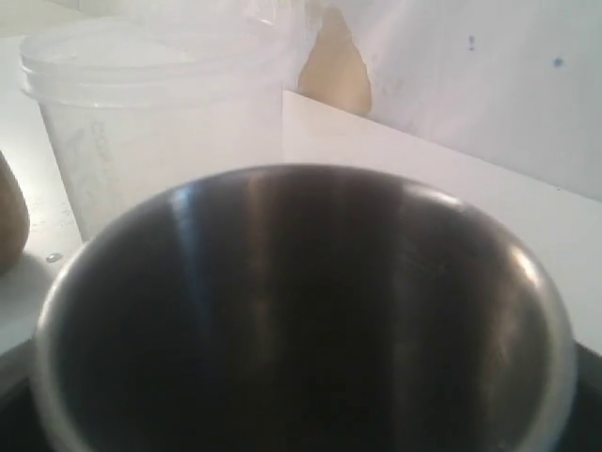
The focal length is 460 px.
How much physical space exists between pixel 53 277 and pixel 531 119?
356mm

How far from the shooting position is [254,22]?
587 millimetres

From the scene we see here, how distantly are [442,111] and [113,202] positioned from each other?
0.328m

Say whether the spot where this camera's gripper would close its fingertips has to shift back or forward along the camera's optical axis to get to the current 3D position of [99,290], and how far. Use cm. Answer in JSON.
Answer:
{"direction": "back", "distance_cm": 2.7}

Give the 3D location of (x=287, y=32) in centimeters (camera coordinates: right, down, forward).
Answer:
(-1.5, -20.4, 54.9)

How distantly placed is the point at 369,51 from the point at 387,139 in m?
0.093

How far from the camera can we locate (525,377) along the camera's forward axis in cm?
9.2

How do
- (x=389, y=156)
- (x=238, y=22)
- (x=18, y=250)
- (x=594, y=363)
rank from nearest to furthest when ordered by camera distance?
(x=594, y=363) < (x=18, y=250) < (x=389, y=156) < (x=238, y=22)

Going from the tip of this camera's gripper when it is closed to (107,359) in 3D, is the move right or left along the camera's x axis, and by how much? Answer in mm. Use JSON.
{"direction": "left", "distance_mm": 39}

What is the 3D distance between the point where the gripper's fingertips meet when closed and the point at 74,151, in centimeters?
11.5

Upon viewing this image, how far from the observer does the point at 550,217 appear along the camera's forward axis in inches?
12.97

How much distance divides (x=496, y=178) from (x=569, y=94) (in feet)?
0.262

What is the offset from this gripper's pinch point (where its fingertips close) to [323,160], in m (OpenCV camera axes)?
(0.019, -0.074, 0.293)

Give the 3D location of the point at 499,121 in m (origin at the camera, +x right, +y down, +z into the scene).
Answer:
(0.165, -0.070, 0.388)

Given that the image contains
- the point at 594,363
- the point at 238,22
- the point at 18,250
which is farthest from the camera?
the point at 238,22

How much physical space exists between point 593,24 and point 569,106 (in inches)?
2.25

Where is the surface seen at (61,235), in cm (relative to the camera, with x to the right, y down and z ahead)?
(-15.8, 2.0, 30.9)

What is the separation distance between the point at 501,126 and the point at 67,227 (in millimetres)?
343

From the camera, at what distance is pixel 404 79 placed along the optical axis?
0.445 meters

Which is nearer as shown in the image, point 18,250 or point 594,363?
point 594,363

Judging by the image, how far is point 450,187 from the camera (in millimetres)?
367

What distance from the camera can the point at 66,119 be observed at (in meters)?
0.166

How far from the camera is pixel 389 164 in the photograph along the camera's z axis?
40.4 cm

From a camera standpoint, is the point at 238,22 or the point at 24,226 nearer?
the point at 24,226

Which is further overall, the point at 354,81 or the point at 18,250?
the point at 354,81

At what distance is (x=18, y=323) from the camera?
239 millimetres

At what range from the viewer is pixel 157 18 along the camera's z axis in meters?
0.758
